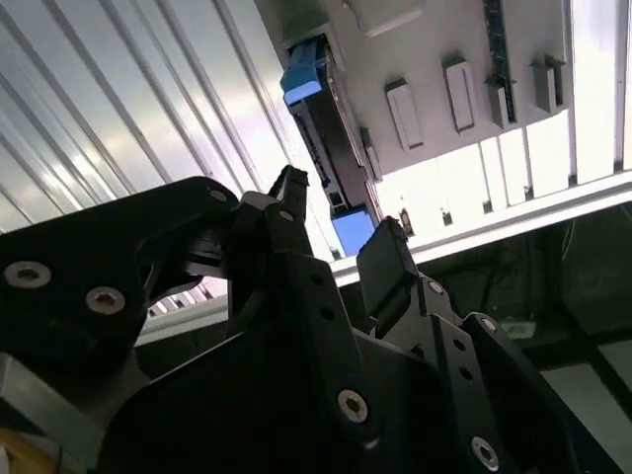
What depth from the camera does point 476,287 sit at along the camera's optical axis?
58.58 inches

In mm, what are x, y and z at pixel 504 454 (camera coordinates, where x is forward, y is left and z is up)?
(68, -33, -38)

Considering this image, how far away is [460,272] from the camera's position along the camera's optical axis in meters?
1.450

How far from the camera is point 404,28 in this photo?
293 millimetres

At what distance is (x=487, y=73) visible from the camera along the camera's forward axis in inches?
12.19

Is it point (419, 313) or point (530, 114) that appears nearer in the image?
point (419, 313)

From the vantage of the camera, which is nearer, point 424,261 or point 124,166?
point 124,166

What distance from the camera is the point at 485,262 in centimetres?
142.8

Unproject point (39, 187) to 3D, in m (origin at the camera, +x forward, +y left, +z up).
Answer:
(0.384, 0.271, 0.048)

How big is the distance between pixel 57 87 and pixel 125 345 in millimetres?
357

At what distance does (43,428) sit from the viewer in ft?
0.199

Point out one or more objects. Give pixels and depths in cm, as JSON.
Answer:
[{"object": "grey holder", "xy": [426, 58], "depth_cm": 30.5}]

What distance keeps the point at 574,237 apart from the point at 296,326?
1.588m

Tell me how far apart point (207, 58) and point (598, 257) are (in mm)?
1586

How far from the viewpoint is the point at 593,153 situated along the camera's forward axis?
35.3 cm

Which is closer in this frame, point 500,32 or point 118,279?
point 118,279

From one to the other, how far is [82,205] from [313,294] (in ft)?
1.295

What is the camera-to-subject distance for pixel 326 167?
0.198 meters
